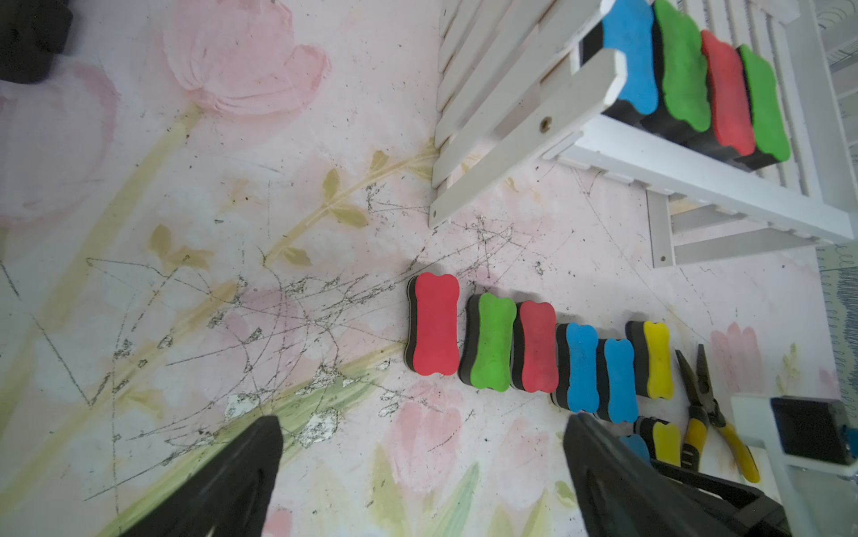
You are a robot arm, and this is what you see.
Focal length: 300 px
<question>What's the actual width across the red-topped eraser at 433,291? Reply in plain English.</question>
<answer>Measured across, the red-topped eraser at 433,291 comes to 1.4 in.</answer>
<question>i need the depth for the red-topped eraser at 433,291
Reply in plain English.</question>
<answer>Relative to the camera, the red-topped eraser at 433,291 sits at a depth of 9.1 in.</answer>
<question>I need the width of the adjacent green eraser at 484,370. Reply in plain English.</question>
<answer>Edge to edge, the adjacent green eraser at 484,370 spans 1.5 in.</answer>
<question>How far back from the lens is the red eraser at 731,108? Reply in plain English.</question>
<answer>Relative to the camera, the red eraser at 731,108 sits at a depth of 6.6 in.</answer>
